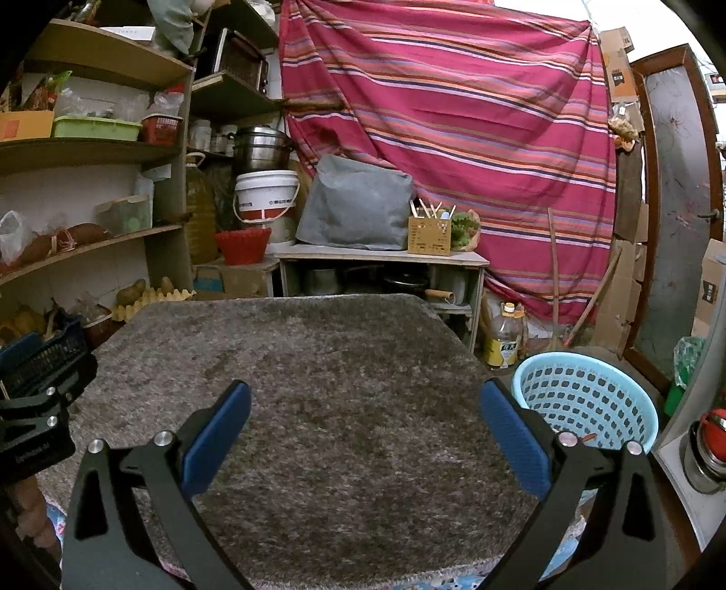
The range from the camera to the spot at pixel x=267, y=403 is 31.2 centimeters.
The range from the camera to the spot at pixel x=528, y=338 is 136.1 centimeters.
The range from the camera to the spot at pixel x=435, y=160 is 116.6 centimeters.
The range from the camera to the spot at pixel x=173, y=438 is 6.3 centimeters.
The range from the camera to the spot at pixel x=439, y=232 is 93.8 centimeters.
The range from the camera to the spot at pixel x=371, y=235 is 103.3 centimeters.
